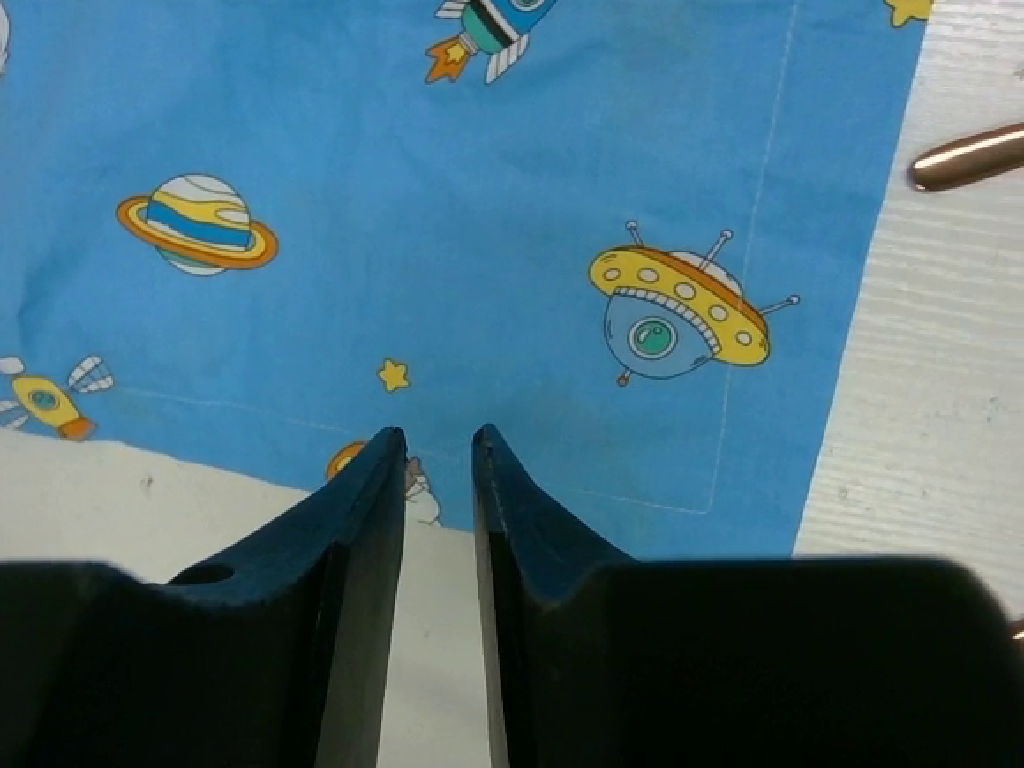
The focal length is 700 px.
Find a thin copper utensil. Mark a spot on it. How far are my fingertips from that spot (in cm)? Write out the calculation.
Where the fingertips would meet: pixel (438, 440), depth ≈ 14.9 cm
Thin copper utensil: pixel (959, 163), depth ≈ 17.4 cm
Ahead = object depth - fingertip depth = 17.4 - 14.9 = 2.5 cm
Right of the fingertips ≈ 13.1 cm
Down from the fingertips ≈ -6.6 cm
Distance = sqrt(ahead^2 + right^2 + down^2) = sqrt(2.5^2 + 13.1^2 + (-6.6)^2) = 14.9 cm
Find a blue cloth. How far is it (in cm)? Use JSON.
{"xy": [230, 242], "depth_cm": 24.9}
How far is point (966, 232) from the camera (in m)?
0.18
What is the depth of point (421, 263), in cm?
22.8
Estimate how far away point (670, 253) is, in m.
0.20
